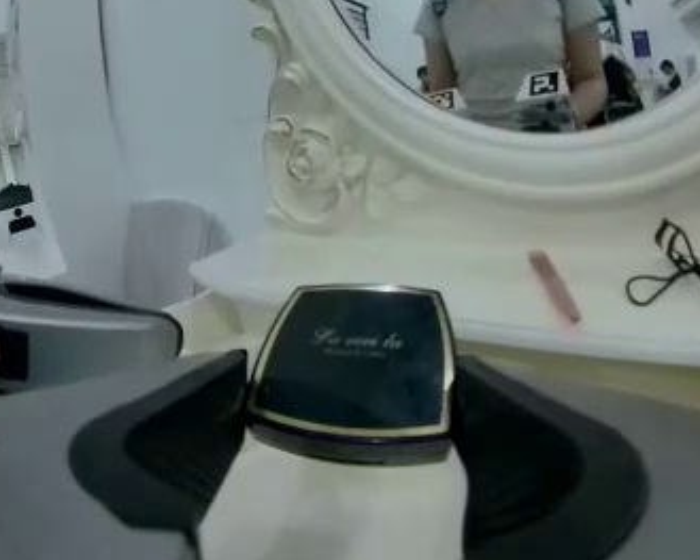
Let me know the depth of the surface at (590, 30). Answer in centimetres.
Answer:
Its depth is about 16.6 cm.
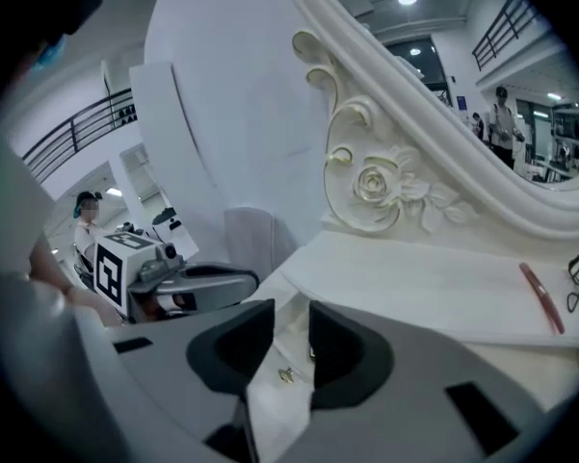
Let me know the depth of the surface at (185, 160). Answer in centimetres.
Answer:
Its depth is about 61.8 cm.
